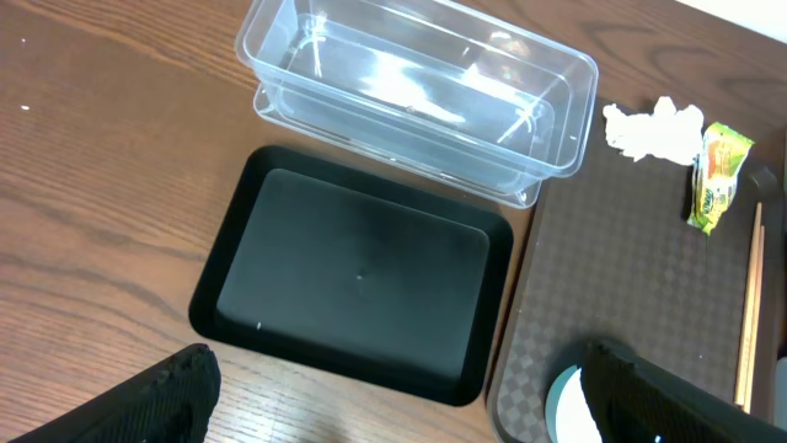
[request] How far forward, along the gripper's axis, is the black tray located at x=353, y=278 from the tips of the jaws (mm)?
[reply] 263mm
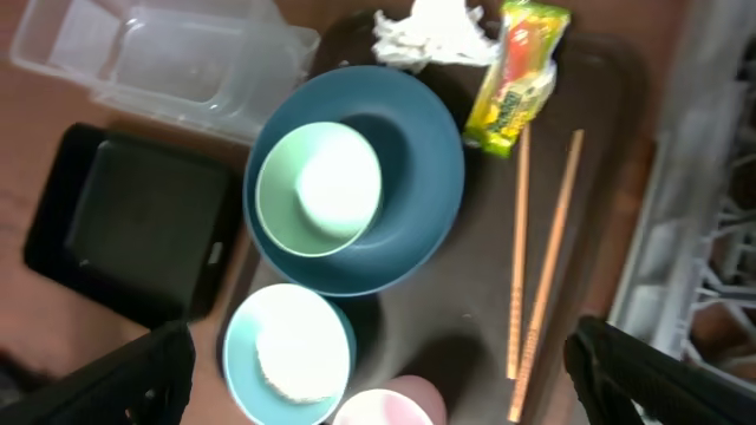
[request] How far forward, along the gripper's axis, is the bowl located at x=319, y=178 from the tips of the jaws (mm)?
[reply] 287mm
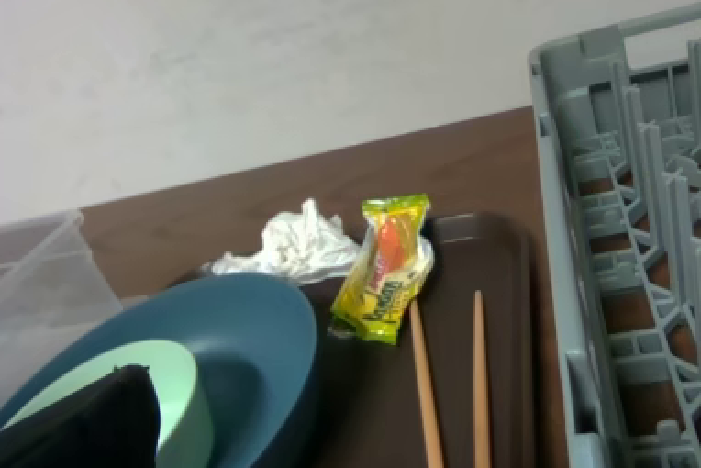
[request] How far forward, along the gripper's axis, is the white bowl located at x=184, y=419 from the tips of the jaws (mm)?
[reply] 145mm
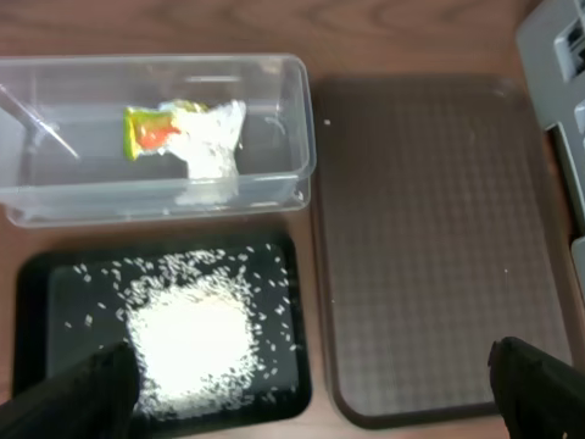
[request] How far forward, along the gripper's axis, is the black tray located at x=55, y=345 from the tips of the jaws (mm)?
[reply] 226mm
